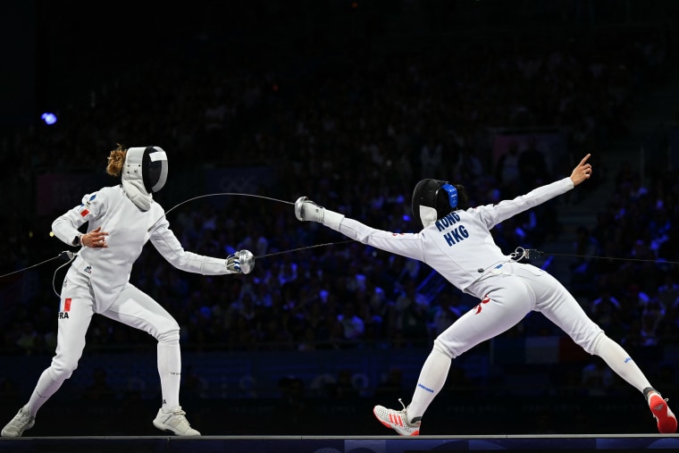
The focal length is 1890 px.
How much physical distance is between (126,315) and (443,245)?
1.75 meters

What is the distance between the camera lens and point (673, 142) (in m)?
19.5

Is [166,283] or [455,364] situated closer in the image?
[455,364]

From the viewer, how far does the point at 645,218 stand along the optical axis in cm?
1775

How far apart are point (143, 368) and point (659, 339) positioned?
459cm

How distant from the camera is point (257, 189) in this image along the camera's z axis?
21.1 m

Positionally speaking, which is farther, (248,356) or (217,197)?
(217,197)

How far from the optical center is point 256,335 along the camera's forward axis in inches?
693

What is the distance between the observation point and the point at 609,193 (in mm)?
20625

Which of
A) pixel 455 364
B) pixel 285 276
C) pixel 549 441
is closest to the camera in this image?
pixel 549 441

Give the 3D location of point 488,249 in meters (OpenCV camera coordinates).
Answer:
(0.77, 0.12, 9.72)

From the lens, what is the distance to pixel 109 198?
10.2 m

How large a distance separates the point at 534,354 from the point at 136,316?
20.5ft

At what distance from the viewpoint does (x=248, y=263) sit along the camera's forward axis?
10.2 metres

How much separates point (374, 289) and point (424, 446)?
9.31 m

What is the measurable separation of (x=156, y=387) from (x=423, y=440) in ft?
27.1

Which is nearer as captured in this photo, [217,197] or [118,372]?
[118,372]

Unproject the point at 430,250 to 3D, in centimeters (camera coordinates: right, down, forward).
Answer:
(47, 12, 975)

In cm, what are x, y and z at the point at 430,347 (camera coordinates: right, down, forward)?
(77, 102, 1593)

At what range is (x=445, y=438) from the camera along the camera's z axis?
27.9 ft

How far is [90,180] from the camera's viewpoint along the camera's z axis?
21781mm

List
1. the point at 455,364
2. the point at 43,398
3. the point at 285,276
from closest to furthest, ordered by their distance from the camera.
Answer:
the point at 43,398 → the point at 455,364 → the point at 285,276

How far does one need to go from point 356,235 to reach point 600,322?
6.50 meters
